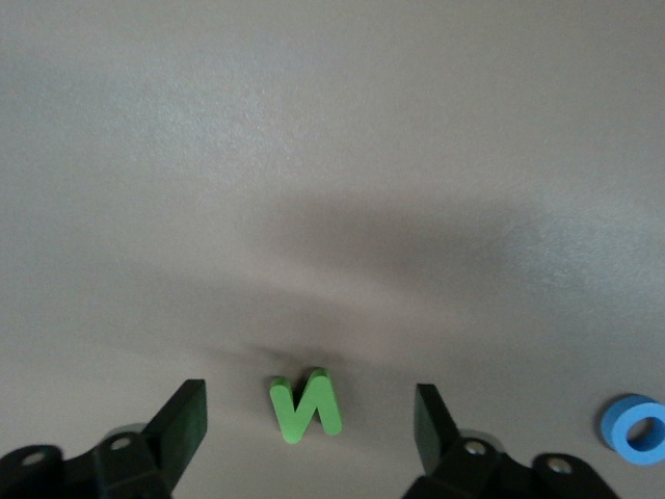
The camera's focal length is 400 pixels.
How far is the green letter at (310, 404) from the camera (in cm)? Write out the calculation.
Real span ≈ 3.1 cm
Edges: (275, 413), (336, 399)
Span in pixels = sqrt((336 - 275)^2 + (413 - 399)^2) = 63 px
Distance = focal length * real span / span in pixels = 400 * 3.1 / 63 = 19.7 cm
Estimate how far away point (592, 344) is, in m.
0.196
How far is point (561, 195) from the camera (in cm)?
18.4
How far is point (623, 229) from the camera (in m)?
0.186
